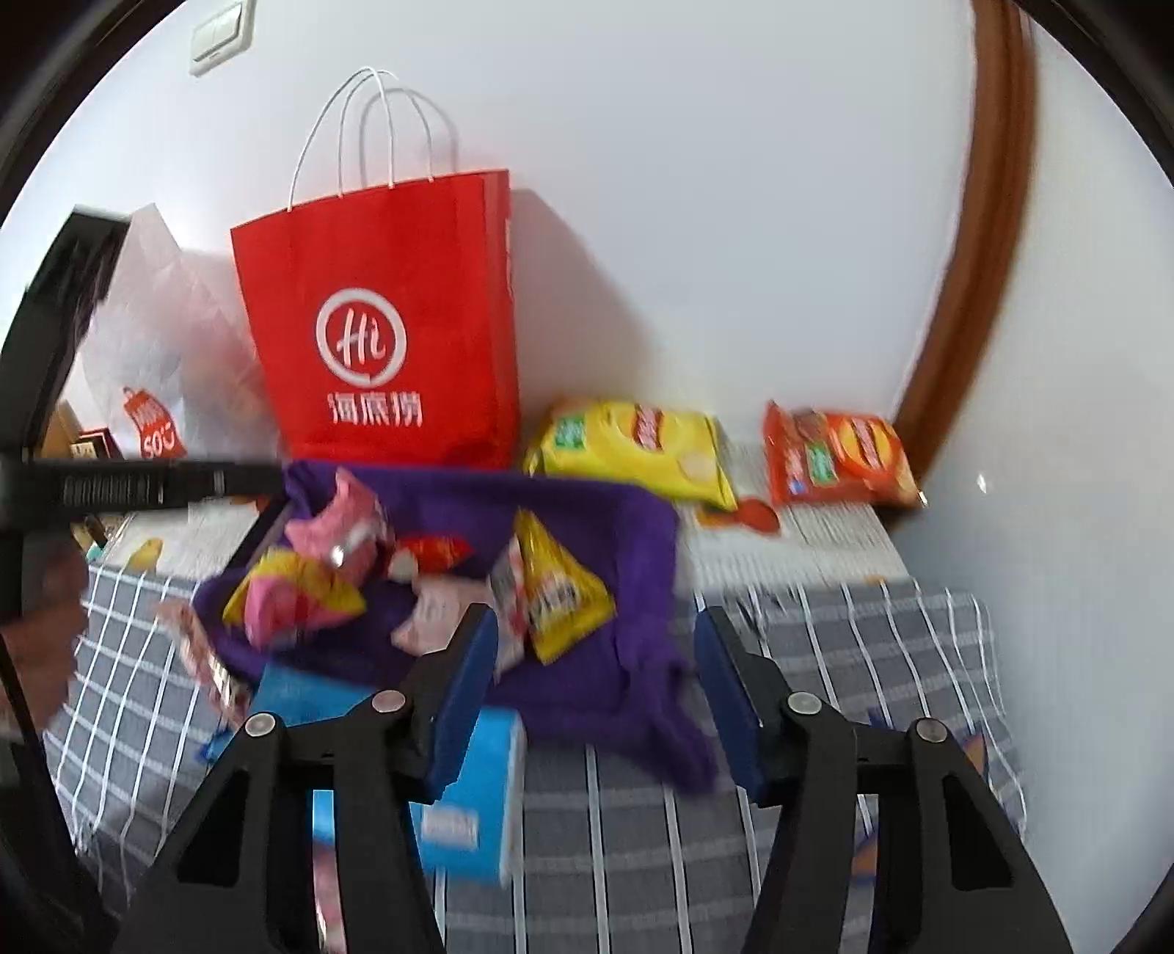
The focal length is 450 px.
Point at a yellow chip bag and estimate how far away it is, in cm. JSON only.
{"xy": [666, 452], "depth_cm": 40.8}
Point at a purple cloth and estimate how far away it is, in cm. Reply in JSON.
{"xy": [613, 690], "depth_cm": 25.9}
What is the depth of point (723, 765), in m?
0.227
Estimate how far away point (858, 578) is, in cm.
34.5
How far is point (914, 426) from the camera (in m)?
0.449
